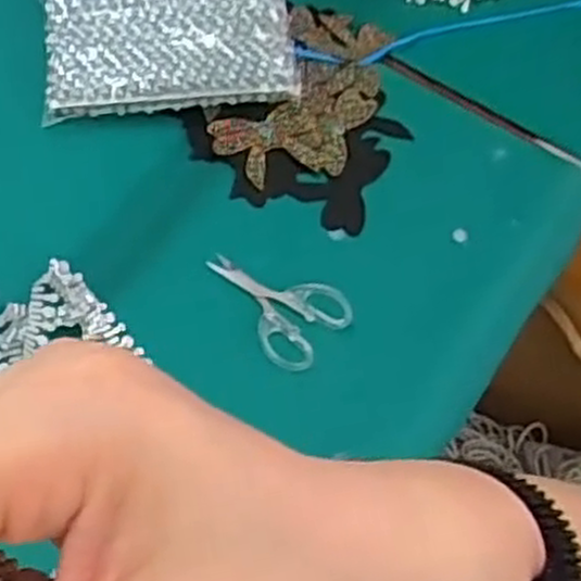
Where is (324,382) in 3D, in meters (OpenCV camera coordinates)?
(0.024, 0.072, 0.664)

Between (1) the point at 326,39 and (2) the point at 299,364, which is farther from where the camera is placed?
(1) the point at 326,39

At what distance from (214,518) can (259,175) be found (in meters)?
0.63

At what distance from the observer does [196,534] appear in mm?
121

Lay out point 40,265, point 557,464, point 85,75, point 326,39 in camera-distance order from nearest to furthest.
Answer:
1. point 40,265
2. point 85,75
3. point 326,39
4. point 557,464

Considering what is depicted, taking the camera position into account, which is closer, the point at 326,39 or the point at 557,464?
the point at 326,39

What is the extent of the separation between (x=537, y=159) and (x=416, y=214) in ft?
0.42

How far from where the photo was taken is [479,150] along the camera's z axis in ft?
2.62

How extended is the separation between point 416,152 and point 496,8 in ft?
0.65

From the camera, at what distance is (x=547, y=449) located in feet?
4.24

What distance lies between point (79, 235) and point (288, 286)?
173mm

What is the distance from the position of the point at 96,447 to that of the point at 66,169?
657 millimetres

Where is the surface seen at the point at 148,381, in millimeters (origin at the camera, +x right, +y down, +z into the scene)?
(-22, 14, 129)

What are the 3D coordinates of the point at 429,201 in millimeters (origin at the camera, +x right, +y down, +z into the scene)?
(111, -70, 763)

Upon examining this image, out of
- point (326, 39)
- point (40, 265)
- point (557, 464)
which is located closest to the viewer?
point (40, 265)

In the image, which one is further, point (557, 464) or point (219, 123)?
point (557, 464)

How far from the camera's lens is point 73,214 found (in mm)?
702

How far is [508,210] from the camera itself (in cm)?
77.0

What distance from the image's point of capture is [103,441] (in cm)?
11.7

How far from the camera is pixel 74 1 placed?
767 millimetres

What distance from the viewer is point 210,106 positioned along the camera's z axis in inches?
29.90

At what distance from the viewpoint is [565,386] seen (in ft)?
4.10

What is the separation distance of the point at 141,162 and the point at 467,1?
1.180ft
